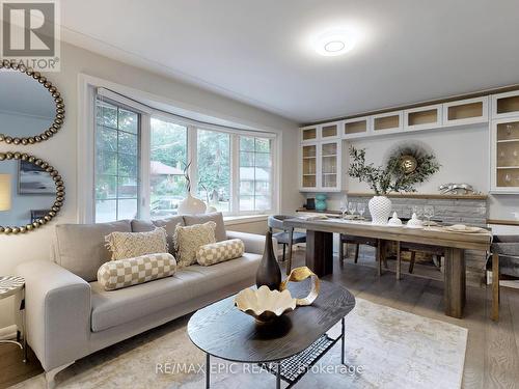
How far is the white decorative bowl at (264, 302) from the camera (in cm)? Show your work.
Endpoints: (238, 309), (289, 290)
Actual size ~ 30.0 cm
Size in pixels = sqrt((289 - 238)**2 + (309 - 290)**2) = 54 px
Focal length ~ 270 px
Distance from the camera = focal length * actual size / size in pixels = 270 * 30.0 / 54 = 150.0 cm
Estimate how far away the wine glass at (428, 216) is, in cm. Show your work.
Endpoints: (428, 205), (428, 225)
Actual size ~ 21.3 cm
Size in pixels = 225 - 205 = 20 px
Distance from the camera = focal length * actual size / size in pixels = 270 * 21.3 / 20 = 287.6 cm
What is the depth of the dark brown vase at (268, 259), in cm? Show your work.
Endpoints: (269, 230), (258, 287)
Actual size ~ 35.7 cm
Size in pixels = sqrt((269 - 258)**2 + (287 - 230)**2) = 58 px
Distance from the camera = focal length * actual size / size in pixels = 270 * 35.7 / 58 = 166.2 cm
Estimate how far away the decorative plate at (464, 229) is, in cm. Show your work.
Endpoints: (446, 227), (488, 231)
Actual size ~ 40.6 cm
Size in pixels = sqrt((488 - 446)**2 + (231 - 227)**2) = 42 px
Distance from the camera = focal length * actual size / size in pixels = 270 * 40.6 / 42 = 261.0 cm
